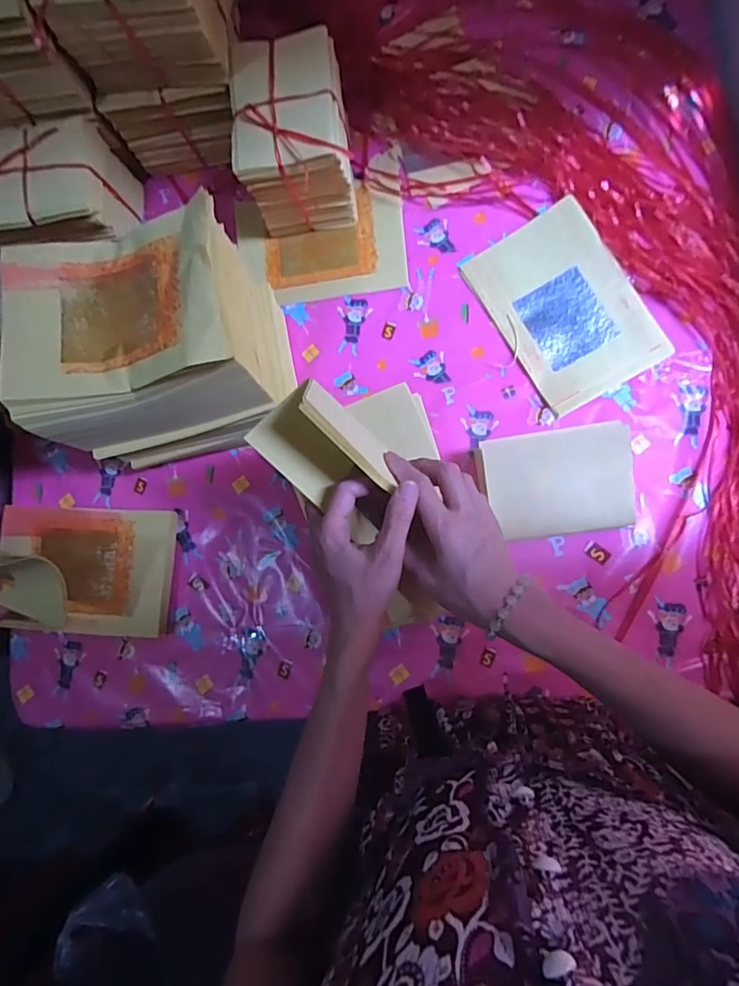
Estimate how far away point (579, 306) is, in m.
0.63
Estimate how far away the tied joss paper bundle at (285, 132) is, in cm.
64.1
